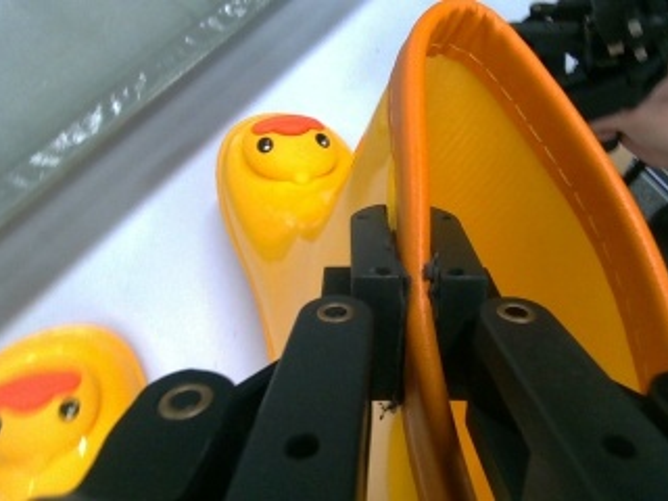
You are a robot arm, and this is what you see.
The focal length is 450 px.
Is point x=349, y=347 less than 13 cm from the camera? yes
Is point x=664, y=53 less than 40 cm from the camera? yes
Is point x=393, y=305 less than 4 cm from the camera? no
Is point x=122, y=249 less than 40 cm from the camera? yes
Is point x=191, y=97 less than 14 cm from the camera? no
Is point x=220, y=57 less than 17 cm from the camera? no
